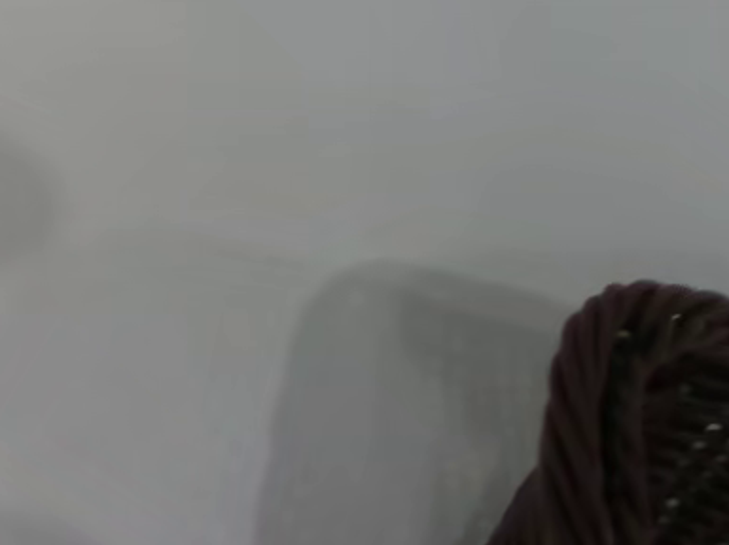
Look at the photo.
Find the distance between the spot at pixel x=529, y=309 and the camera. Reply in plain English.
The spot at pixel x=529, y=309 is at a depth of 32 centimetres.

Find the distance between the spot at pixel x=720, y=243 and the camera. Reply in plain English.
The spot at pixel x=720, y=243 is at a depth of 36 centimetres.

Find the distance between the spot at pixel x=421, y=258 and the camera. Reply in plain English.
The spot at pixel x=421, y=258 is at a depth of 32 centimetres.

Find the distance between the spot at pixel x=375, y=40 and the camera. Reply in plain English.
The spot at pixel x=375, y=40 is at a depth of 34 centimetres.

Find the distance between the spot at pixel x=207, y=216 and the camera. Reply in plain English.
The spot at pixel x=207, y=216 is at a depth of 29 centimetres.

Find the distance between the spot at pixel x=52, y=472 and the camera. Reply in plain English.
The spot at pixel x=52, y=472 is at a depth of 25 centimetres.

